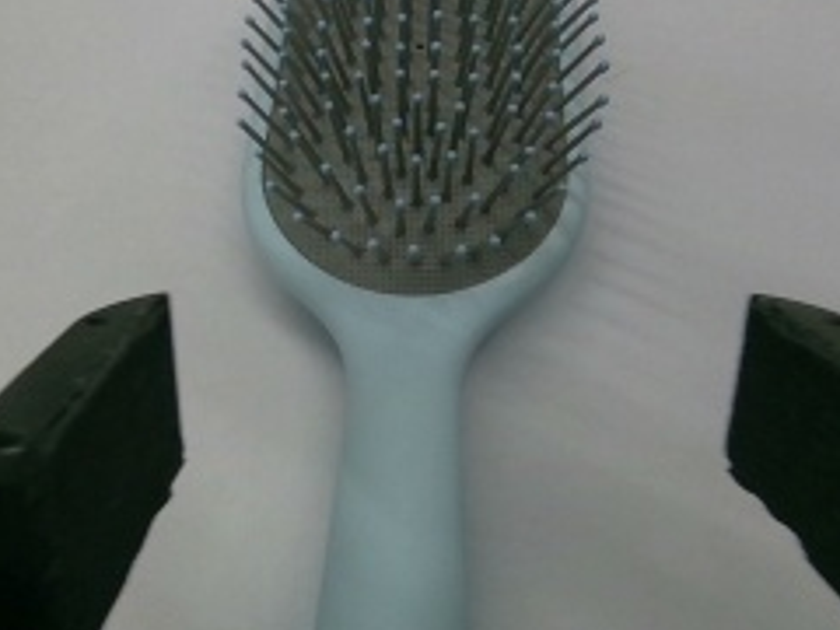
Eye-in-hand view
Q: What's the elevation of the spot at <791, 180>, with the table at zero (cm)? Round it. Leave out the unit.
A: 0
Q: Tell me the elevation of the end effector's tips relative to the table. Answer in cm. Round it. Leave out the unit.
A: 4
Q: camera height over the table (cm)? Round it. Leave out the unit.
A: 15
